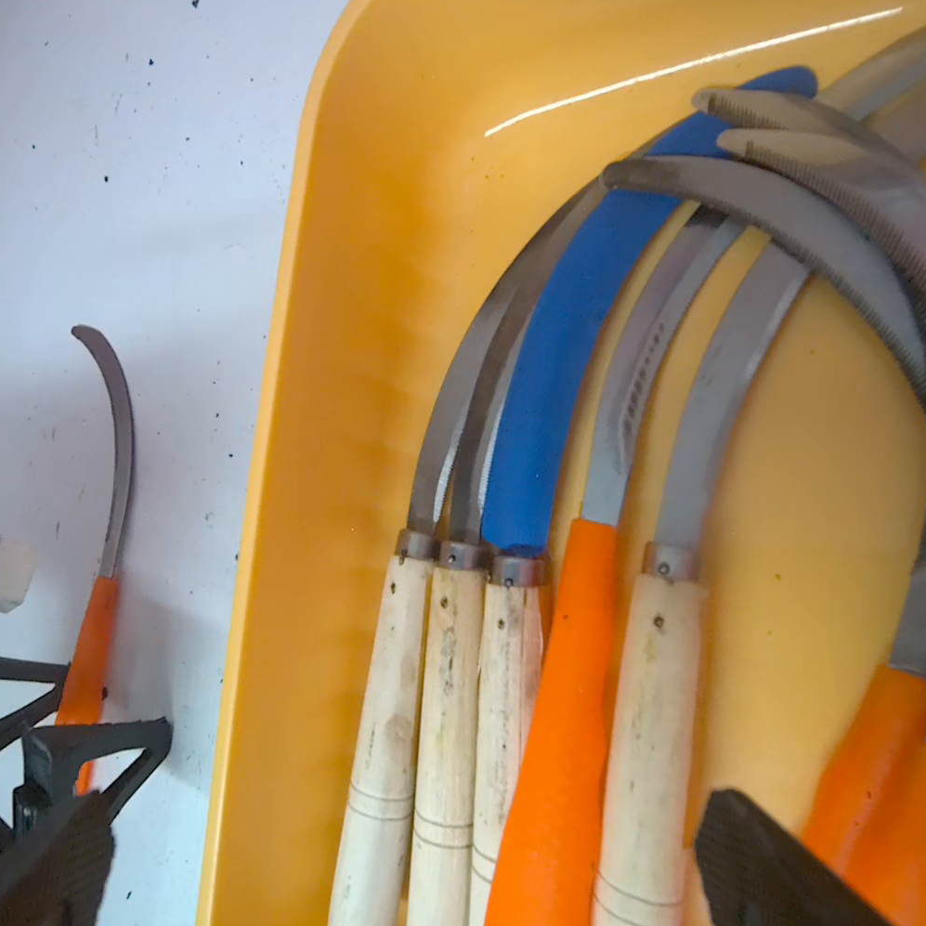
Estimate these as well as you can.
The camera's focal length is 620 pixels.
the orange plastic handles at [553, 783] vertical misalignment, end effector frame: 6.8 centimeters down
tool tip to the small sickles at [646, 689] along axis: 6.7 centimeters
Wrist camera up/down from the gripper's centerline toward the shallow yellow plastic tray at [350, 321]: Up
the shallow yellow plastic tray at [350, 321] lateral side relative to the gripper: Left
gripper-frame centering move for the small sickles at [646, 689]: 6.4 centimeters right and 3.8 centimeters down
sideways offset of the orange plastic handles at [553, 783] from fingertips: 4.0 centimeters right
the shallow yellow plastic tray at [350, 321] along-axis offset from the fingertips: 16.2 centimeters
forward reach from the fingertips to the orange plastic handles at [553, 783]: 6.2 centimeters
